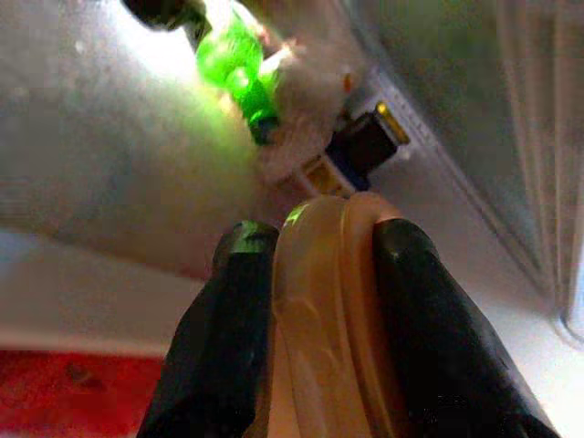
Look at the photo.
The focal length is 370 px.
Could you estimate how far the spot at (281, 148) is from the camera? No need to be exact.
14 inches
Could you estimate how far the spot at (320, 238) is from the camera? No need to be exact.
3 inches
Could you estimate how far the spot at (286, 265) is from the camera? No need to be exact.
3 inches
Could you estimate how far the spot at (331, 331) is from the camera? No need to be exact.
3 inches
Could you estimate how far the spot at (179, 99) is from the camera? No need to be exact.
12 inches
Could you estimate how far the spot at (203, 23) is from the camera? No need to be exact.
13 inches
